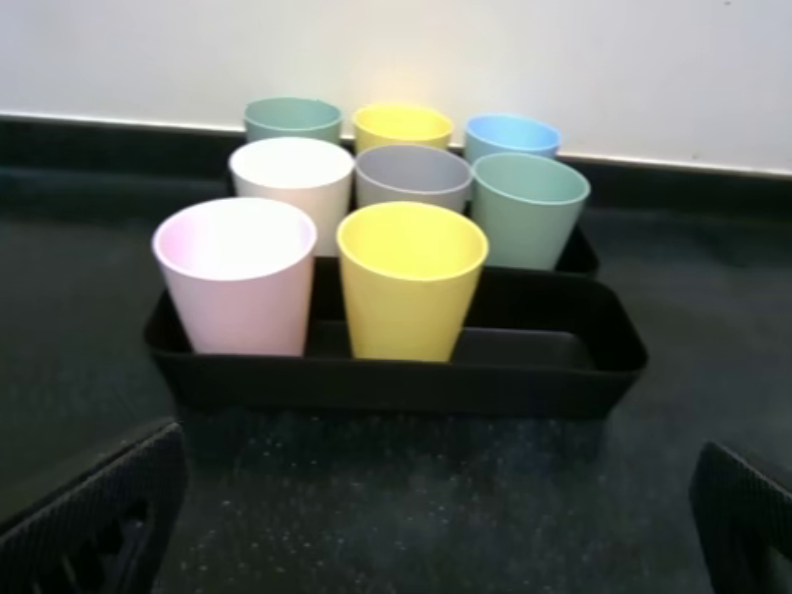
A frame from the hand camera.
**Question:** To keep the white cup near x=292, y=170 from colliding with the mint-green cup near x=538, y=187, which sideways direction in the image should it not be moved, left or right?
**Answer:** Right.

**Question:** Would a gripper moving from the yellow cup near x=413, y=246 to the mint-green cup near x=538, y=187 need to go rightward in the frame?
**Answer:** Yes.

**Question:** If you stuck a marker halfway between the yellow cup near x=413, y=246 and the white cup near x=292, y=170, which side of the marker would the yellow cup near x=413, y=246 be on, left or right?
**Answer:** Right.

